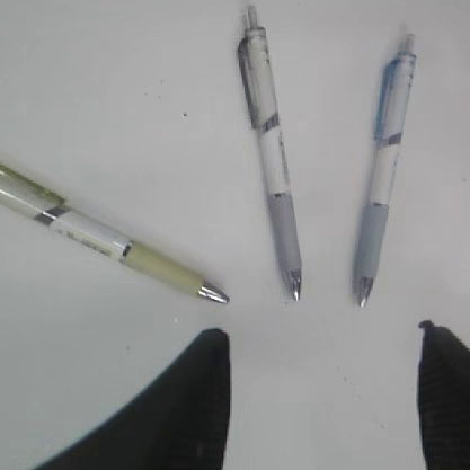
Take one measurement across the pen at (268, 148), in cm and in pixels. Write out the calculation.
True size ≈ 14.9 cm
Opposite edges: (246, 12), (292, 296)
Size in the image = √((292 − 246)² + (296 − 12)²) = 288 px
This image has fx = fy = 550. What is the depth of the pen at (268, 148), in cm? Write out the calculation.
Depth = focal length × true size / size in the image = 550 × 14.9 / 288 = 28.5 cm
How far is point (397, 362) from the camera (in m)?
0.313
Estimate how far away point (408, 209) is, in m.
0.314
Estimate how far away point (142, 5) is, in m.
0.272
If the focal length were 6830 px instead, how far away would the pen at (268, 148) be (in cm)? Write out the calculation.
Depth = focal length × true size / size in the image = 6830 × 14.9 / 288 = 353.4 cm
